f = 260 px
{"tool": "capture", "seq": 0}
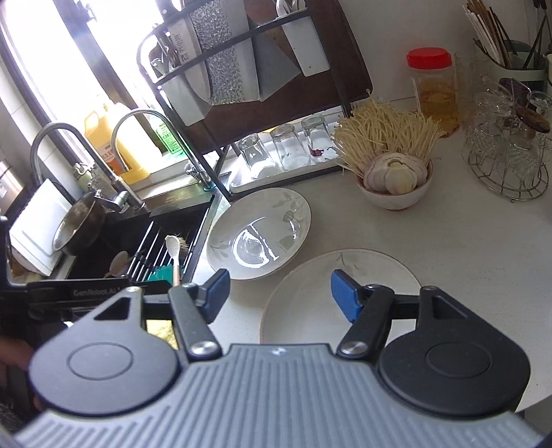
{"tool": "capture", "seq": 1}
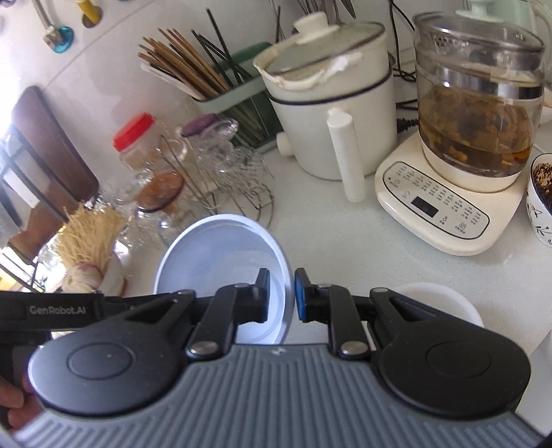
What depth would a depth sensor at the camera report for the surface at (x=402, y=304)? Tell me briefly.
Maybe 80mm.
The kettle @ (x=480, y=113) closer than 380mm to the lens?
yes
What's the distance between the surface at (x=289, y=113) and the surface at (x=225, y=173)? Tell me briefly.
I'd say 109mm.
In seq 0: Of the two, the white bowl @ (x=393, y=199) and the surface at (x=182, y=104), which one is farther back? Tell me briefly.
The surface at (x=182, y=104) lies farther out.
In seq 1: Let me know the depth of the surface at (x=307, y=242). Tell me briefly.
It's roughly 309mm from the lens.
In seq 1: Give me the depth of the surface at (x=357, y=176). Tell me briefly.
268mm or so.
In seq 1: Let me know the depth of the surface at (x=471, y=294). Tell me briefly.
The depth is 196mm.
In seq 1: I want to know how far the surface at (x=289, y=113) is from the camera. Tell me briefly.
Roughly 289mm from the viewpoint.
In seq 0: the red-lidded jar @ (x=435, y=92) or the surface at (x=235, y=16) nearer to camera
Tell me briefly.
The nearer one is the surface at (x=235, y=16).
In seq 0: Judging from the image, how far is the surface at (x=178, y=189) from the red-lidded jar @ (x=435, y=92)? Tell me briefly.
They're about 684mm apart.
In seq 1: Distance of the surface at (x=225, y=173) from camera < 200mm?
no
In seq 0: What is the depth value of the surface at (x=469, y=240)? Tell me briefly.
About 275mm.
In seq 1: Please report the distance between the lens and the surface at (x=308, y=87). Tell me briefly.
Depth: 241mm.
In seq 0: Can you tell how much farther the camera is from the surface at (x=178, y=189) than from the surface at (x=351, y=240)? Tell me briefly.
336mm behind.
